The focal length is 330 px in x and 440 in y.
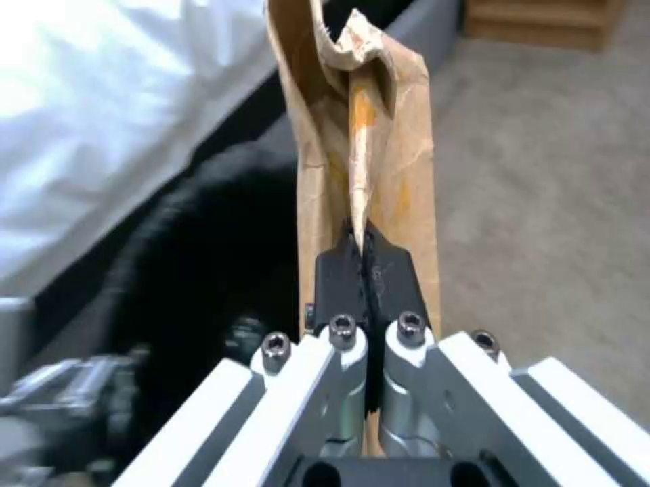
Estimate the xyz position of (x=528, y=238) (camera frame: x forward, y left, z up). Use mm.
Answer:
(661, -411, 9)

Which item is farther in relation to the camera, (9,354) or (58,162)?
(58,162)

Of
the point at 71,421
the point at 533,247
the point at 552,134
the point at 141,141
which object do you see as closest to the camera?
the point at 71,421

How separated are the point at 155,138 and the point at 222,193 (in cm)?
28.7

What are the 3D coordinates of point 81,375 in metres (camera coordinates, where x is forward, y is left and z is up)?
(0.199, 0.149, -0.061)

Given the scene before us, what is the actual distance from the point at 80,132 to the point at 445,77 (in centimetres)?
97.9

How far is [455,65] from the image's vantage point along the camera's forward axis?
1.070m

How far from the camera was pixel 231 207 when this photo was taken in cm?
30.1

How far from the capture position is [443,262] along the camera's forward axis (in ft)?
2.220

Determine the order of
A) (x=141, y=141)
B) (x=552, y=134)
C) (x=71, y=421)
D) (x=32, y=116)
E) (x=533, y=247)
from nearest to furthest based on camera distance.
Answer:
1. (x=71, y=421)
2. (x=32, y=116)
3. (x=141, y=141)
4. (x=533, y=247)
5. (x=552, y=134)

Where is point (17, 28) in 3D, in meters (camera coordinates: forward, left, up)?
(0.381, 0.358, 0.189)

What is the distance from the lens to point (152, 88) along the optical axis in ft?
1.581

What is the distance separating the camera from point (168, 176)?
55.5 cm

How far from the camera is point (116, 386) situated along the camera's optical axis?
0.213 meters

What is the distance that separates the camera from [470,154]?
0.832 meters

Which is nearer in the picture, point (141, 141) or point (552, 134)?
point (141, 141)

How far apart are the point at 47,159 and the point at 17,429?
347 mm

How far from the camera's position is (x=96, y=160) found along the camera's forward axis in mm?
459

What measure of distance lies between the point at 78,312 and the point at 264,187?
45.0 cm

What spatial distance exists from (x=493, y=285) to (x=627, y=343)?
0.200 metres

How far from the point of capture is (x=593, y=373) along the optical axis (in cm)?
50.6

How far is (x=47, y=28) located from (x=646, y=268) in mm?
948

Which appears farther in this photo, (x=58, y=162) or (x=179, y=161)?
(x=179, y=161)
